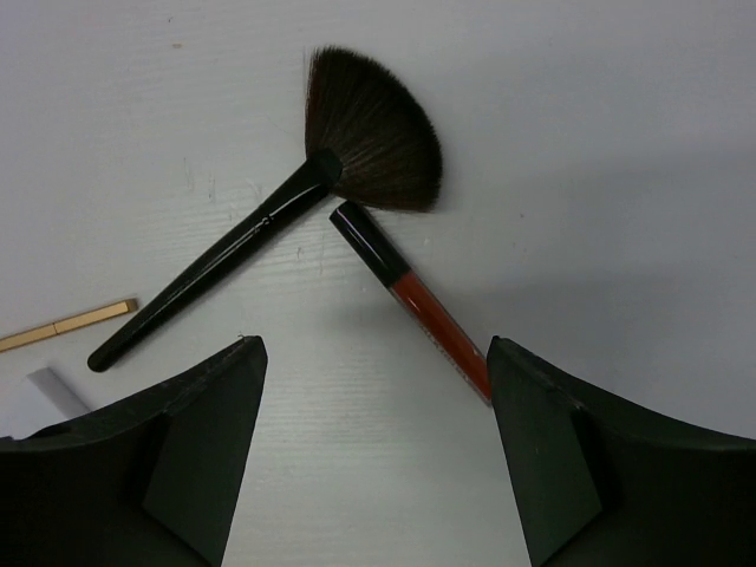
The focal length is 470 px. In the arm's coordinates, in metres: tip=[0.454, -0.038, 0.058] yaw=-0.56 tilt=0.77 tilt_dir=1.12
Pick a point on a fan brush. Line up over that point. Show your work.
Fan brush: pixel (273, 226)
Spot straight below the gripper: (389, 319)
Error right in the image ≈ -0.047 m
Error up in the image ≈ 0.040 m
Image right, in the arm's axes = (cos(yaw), sin(yaw)) = (cos(-0.56), sin(-0.56)) = (0.847, -0.531)
Image up, in the arm's axes = (-sin(yaw), cos(yaw)) = (0.531, 0.847)
Move = error right × image right + error up × image up = -0.047 × (0.847, -0.531) + 0.040 × (0.531, 0.847) = (-0.019, 0.059) m
Target = tip + move = (0.454, -0.038) + (-0.019, 0.059) = (0.435, 0.021) m
Length of the move = √((-0.019)² + 0.059²) = 0.062 m
Lined up already (within 0.02 m)? 0.062 ≥ 0.02, so no
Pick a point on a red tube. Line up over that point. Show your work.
Red tube: pixel (416, 305)
Spot straight below the gripper: (389, 319)
Error right in the image ≈ 0.012 m
Error up in the image ≈ 0.007 m
Image right, in the arm's axes = (cos(yaw), sin(yaw)) = (cos(-0.56), sin(-0.56)) = (0.847, -0.531)
Image up, in the arm's axes = (-sin(yaw), cos(yaw)) = (0.531, 0.847)
Move = error right × image right + error up × image up = 0.012 × (0.847, -0.531) + 0.007 × (0.531, 0.847) = (0.014, 0.000) m
Target = tip + move = (0.454, -0.038) + (0.014, 0.000) = (0.468, -0.038) m
Length of the move = √(0.014² + 0.000²) = 0.014 m
Lined up already (within 0.02 m)? 0.014 < 0.02, so yes
